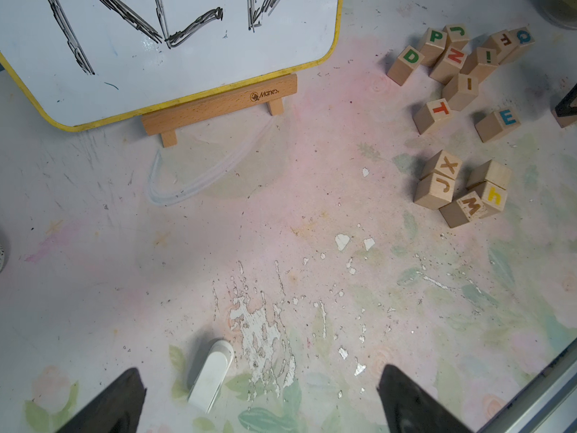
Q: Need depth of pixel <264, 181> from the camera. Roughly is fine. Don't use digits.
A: Thirty-three centimetres.
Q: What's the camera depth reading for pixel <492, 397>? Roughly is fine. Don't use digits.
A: Thirty centimetres.
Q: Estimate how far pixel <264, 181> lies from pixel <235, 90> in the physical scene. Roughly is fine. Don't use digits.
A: Eleven centimetres.
